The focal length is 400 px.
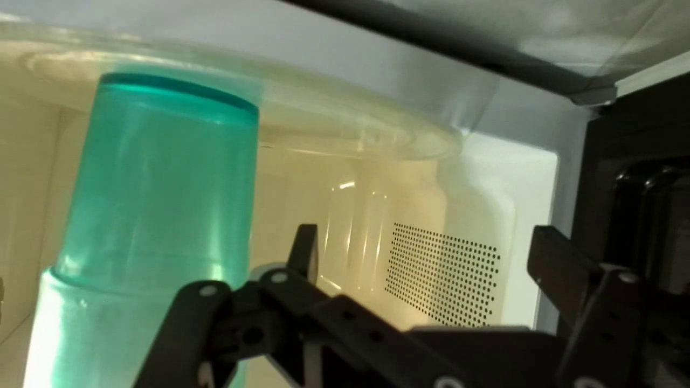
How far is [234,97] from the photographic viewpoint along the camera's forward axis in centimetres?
16.3

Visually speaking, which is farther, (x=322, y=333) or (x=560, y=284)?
(x=560, y=284)

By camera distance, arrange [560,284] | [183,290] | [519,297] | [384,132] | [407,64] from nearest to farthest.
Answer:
[183,290] → [560,284] → [407,64] → [384,132] → [519,297]

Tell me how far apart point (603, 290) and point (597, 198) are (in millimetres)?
125

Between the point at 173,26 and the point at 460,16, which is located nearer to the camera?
the point at 173,26

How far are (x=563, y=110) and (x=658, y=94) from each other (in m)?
0.044

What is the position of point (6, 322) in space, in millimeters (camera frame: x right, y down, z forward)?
(-240, 89, 278)

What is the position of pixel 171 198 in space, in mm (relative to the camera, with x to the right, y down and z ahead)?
(-69, 1, 155)

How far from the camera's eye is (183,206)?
15.6 cm

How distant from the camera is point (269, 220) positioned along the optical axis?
42.3 centimetres

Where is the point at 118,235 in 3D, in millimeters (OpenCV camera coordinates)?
(-89, 15, 153)

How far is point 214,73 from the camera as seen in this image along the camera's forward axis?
14.8cm

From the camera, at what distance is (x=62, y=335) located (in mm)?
151

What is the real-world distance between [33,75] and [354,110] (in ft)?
0.462

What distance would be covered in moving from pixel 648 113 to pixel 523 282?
4.62 inches

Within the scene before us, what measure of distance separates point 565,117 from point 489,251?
107mm

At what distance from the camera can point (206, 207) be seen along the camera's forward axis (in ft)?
0.520

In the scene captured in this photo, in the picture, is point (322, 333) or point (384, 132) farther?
point (384, 132)

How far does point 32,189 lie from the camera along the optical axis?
0.954ft

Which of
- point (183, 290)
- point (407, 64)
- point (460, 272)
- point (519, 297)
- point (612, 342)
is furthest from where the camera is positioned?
point (460, 272)

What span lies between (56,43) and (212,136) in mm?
58

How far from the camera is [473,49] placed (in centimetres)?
22.0

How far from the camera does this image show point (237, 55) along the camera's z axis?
0.149 m
